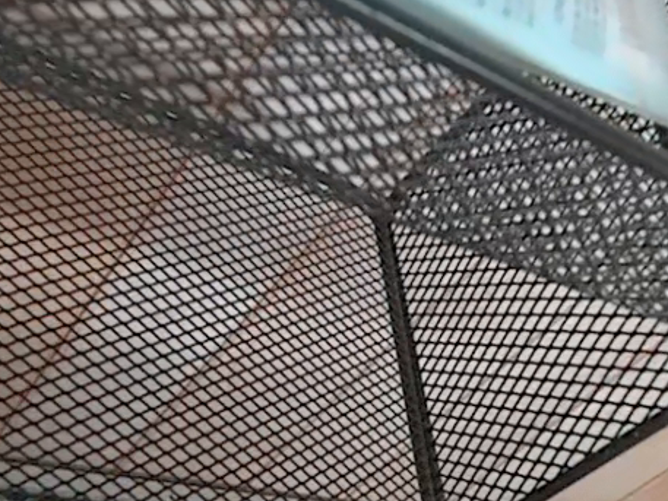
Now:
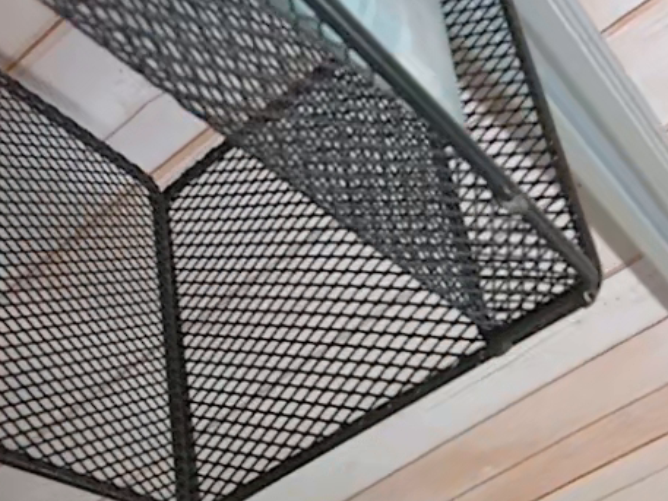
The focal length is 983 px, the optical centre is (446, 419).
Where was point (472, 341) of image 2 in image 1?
out of view
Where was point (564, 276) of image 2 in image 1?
out of view
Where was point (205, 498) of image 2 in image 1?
out of view
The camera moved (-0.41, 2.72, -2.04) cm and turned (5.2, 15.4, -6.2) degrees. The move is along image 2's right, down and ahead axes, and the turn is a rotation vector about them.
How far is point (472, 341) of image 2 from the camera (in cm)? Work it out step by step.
Same point in image 1: out of view, so can't triangulate
Depth by eye ≈ 23.4 cm
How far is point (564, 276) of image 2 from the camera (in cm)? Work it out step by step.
Same point in image 1: out of view, so can't triangulate
Depth by eye ≈ 21.5 cm
